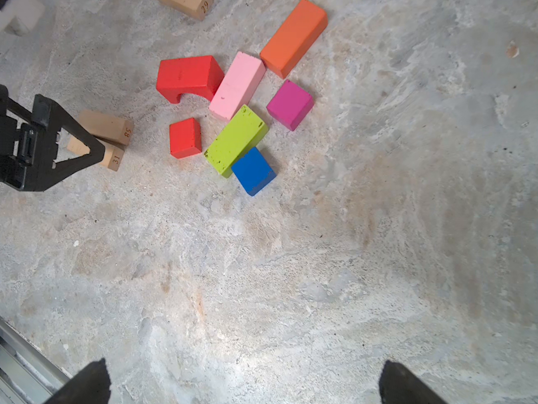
lateral and vertical gripper move to the blue cube located at (x=252, y=170) - 1.2 centimetres to the right / 1.1 centimetres up
planar gripper move to the red block located at (x=186, y=75) - 5.2 centimetres to the left / 8.3 centimetres up
fingertip centering move for the magenta cube located at (x=291, y=103) - 4.7 centimetres to the right / 6.3 centimetres up
